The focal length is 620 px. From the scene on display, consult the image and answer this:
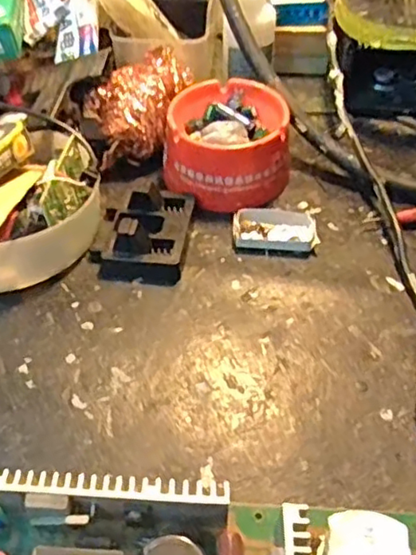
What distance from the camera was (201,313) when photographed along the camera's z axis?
0.354 metres

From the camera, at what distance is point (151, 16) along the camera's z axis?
0.465 meters

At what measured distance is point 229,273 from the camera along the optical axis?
37.6 centimetres

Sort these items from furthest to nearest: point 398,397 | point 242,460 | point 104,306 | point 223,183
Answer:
1. point 223,183
2. point 104,306
3. point 398,397
4. point 242,460

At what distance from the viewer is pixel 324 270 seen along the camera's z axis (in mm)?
380

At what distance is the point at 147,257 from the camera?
0.367m

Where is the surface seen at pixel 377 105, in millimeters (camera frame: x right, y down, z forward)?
(127, -129, 484)

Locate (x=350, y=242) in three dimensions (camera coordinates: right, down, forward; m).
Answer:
(0.089, -0.021, 0.398)

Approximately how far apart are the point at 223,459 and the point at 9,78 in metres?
0.340

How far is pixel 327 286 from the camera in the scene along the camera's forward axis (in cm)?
37.0

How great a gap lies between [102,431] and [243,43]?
0.281 meters

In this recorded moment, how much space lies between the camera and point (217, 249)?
15.41 inches

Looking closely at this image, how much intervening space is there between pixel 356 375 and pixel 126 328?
0.418 ft

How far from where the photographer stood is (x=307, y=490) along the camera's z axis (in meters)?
0.284

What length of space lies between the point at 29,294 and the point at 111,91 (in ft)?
0.504

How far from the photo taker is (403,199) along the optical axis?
0.419 m

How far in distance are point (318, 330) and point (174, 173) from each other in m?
0.146

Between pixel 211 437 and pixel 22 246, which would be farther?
pixel 22 246

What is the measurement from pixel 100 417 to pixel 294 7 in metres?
0.355

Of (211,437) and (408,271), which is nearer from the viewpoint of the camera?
(211,437)

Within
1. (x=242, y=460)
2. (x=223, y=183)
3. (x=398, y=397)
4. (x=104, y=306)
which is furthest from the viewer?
(x=223, y=183)

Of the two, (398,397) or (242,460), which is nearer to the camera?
(242,460)

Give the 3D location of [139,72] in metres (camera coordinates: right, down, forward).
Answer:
(-0.047, -0.138, 0.424)
